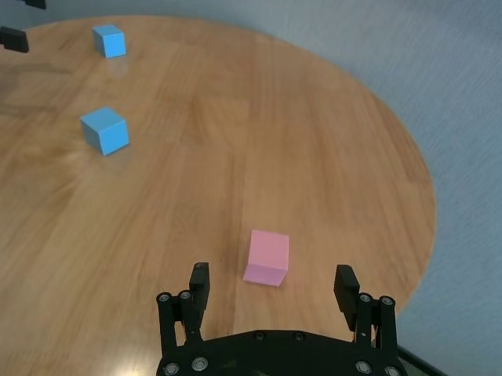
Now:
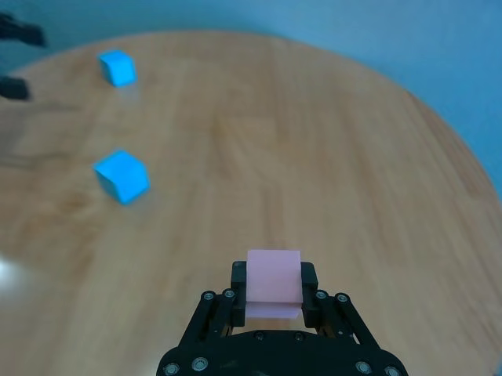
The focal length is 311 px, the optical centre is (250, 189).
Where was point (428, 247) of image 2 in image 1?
[365, 215]
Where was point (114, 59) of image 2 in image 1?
[107, 33]
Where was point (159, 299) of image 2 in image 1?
[127, 231]
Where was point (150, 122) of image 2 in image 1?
[135, 91]
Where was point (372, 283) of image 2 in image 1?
[312, 237]
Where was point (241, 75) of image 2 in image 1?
[224, 61]
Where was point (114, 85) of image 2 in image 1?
[104, 56]
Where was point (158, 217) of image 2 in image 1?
[133, 168]
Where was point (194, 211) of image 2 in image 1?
[167, 166]
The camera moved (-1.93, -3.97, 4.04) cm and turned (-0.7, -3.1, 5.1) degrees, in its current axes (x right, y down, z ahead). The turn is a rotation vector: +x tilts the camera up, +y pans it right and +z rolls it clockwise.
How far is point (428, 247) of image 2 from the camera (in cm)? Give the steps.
In image 1: (365, 215)
Lens distortion: small
Without the rotation = (365, 215) rotated by (0.7, 3.1, -5.1) degrees = (386, 200)
Parallax in y = 200 - 247 = -47 px
Pixels from centre = 200 - 189 = 11 px
Depth = (focal length * move down - pixels from centre * move ahead) / parallax = (311 * (-3.97) - 11 * 4.04) / (-47) = (-1234.67 - 44.44) / (-47) = -1279.11 / (-47) = 27.2 cm
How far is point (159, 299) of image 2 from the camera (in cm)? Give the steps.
In image 1: (127, 231)
Lens distortion: small
Without the rotation = (127, 231) rotated by (0.7, 3.1, -5.1) degrees = (150, 236)
Parallax in y = 236 - 299 = -63 px
Pixels from centre = 236 - 189 = 47 px
Depth = (focal length * move down - pixels from centre * move ahead) / parallax = (311 * (-3.97) - 47 * 4.04) / (-63) = (-1234.67 - 189.88) / (-63) = -1424.55 / (-63) = 22.6 cm
